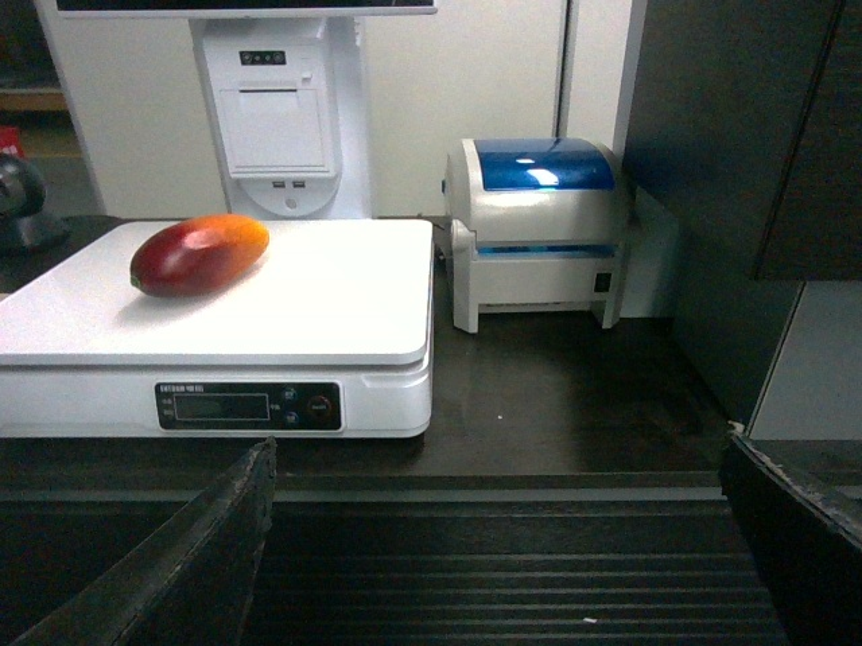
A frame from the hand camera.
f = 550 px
gripper tip distance to the mango:
379 millimeters.
